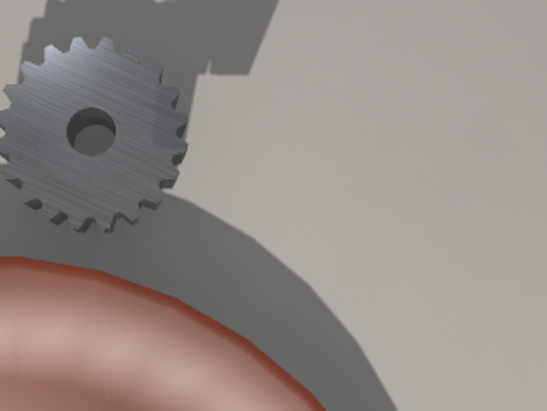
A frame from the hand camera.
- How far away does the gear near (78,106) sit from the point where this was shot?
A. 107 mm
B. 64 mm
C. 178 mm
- C. 178 mm
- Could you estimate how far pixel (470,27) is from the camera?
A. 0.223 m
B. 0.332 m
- A. 0.223 m
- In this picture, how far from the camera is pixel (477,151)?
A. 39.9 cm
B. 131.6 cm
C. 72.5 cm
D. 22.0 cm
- D. 22.0 cm
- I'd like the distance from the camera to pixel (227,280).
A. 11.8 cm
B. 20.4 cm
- B. 20.4 cm
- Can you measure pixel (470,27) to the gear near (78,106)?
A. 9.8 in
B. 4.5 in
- B. 4.5 in
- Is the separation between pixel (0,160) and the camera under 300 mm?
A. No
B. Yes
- B. Yes
